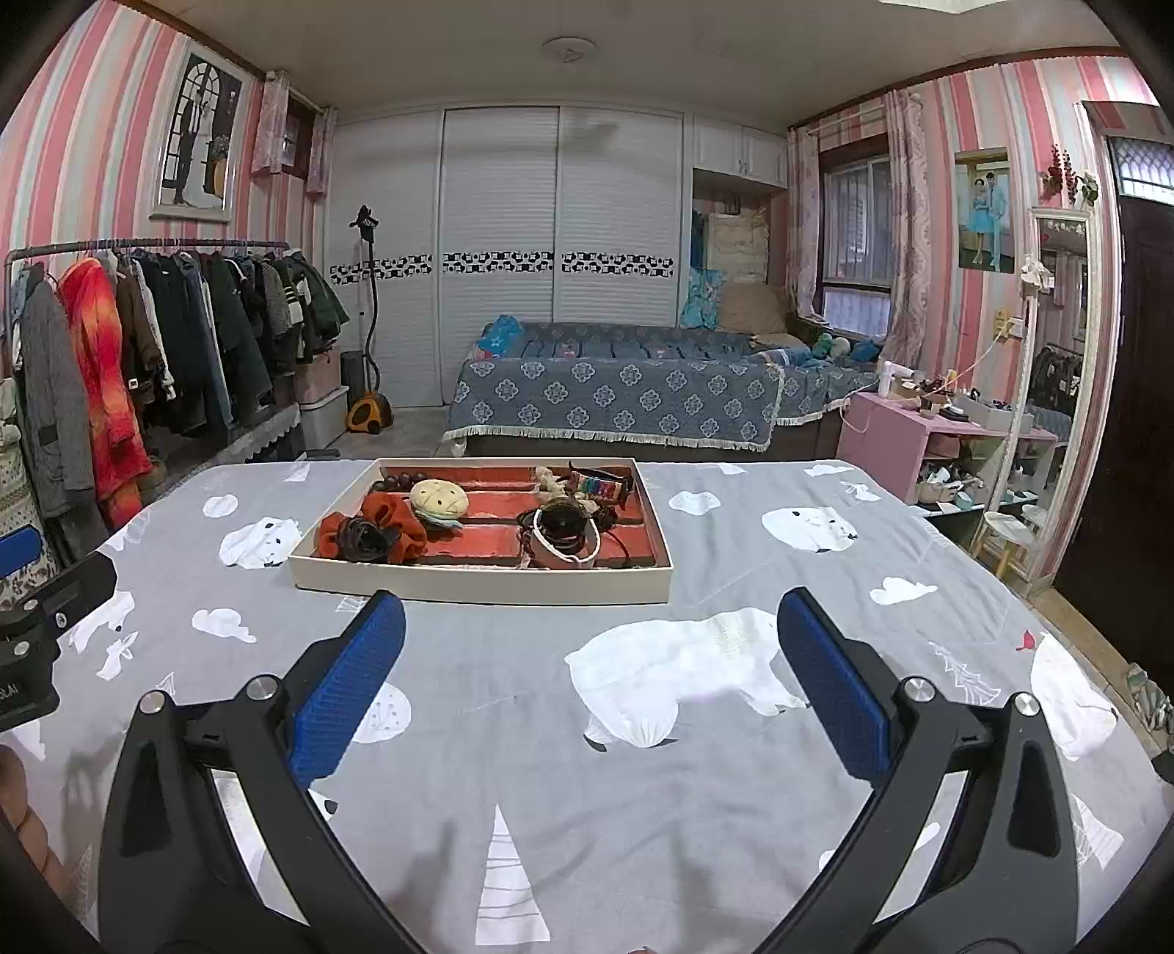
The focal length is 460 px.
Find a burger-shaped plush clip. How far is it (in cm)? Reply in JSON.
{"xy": [438, 501], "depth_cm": 44.6}
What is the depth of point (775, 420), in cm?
183.3
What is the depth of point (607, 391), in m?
1.711
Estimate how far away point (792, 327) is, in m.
3.427
